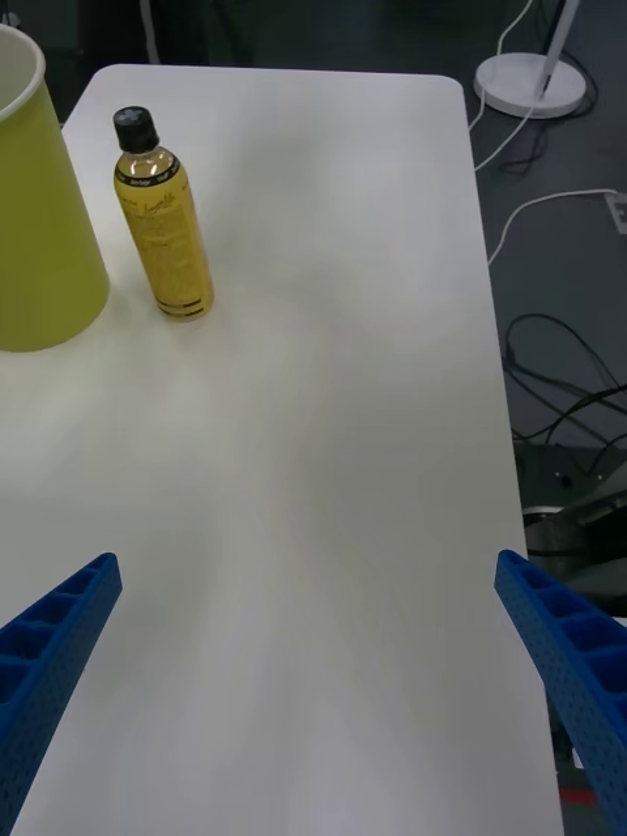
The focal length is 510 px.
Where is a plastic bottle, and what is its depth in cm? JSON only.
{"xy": [163, 216], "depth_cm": 44.4}
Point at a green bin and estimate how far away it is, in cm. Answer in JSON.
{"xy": [41, 222], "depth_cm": 44.0}
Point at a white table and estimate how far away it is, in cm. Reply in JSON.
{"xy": [315, 431], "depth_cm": 47.9}
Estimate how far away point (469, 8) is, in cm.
257.5
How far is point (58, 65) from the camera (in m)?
2.13
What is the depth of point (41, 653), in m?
0.12
